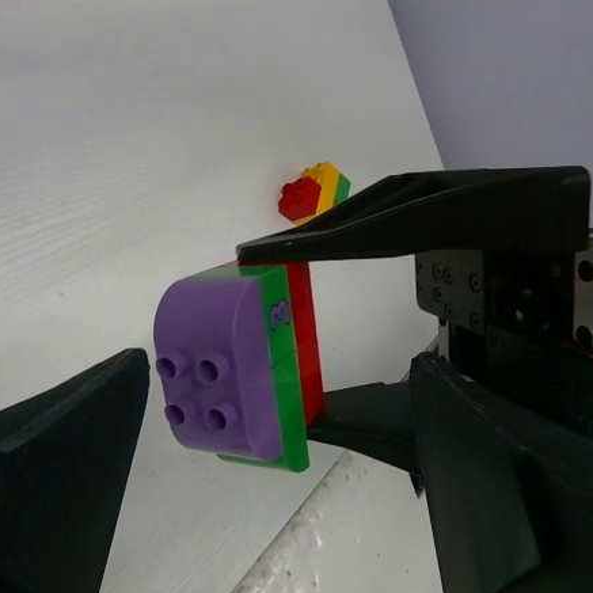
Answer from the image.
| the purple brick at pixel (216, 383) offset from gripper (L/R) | 0.018 metres to the left |
